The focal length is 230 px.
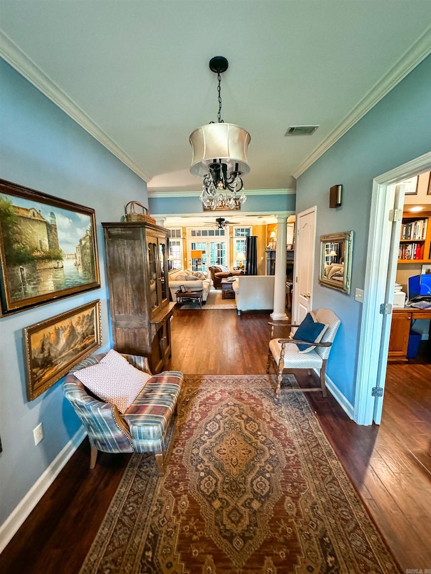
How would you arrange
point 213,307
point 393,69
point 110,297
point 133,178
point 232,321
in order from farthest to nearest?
1. point 213,307
2. point 232,321
3. point 133,178
4. point 110,297
5. point 393,69

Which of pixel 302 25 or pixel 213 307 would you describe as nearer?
pixel 302 25

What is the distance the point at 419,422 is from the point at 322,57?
10.2ft

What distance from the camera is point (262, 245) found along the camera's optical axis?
33.4 ft

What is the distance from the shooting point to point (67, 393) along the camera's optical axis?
1.58 m

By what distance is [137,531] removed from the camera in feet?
4.54

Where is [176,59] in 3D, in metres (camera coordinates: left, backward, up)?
(0.25, -1.49, 1.46)

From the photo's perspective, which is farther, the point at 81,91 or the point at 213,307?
the point at 213,307

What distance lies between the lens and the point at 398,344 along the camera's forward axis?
10.6 feet

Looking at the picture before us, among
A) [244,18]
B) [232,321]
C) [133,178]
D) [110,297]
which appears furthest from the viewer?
[232,321]

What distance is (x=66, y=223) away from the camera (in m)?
1.86

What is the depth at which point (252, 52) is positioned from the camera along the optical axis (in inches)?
56.9

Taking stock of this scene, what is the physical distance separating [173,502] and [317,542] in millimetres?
887

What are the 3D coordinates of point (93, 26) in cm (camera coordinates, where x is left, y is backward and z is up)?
(66, -127, 142)

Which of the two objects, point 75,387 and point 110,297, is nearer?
point 75,387

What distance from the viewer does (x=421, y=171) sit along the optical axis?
5.06 feet

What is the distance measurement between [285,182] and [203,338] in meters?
3.28

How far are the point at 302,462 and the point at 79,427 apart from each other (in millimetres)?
1893

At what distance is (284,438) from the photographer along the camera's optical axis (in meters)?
2.04

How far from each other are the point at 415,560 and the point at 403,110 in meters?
2.70

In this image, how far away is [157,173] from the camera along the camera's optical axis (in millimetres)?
3633

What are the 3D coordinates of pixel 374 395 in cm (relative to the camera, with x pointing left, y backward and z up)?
(-147, -214, -100)

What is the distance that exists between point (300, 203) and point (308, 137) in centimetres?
121
